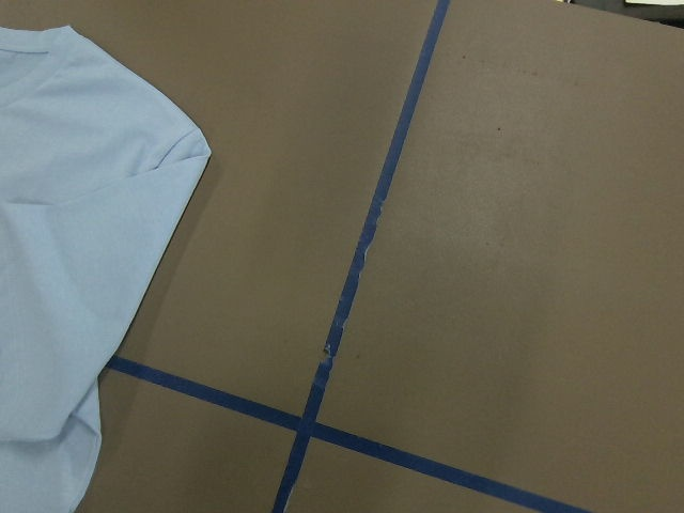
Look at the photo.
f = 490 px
- depth to the surface at (185,295): 37.6 centimeters
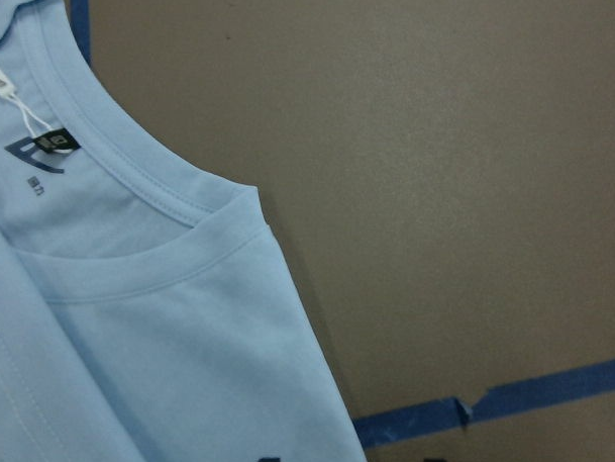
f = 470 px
- depth to the surface at (546,272): 17.4 centimeters
